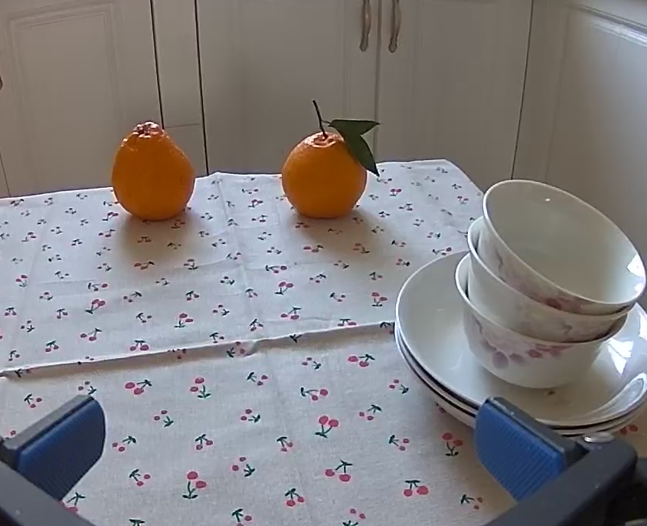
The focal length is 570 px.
Relative to the camera, is the spot at 370,134 nearer than the spot at 584,24?
No.
Relative to the camera, is the spot at 349,257 nearer than the spot at 144,89?
Yes.
Relative to the camera, is the spot at 58,251 nearer than the spot at 35,507?
No.
Roughly how far is the spot at 144,89 from the spot at 370,134 in the actual scene? Tell me briefly.
The distance is about 50.9 cm.
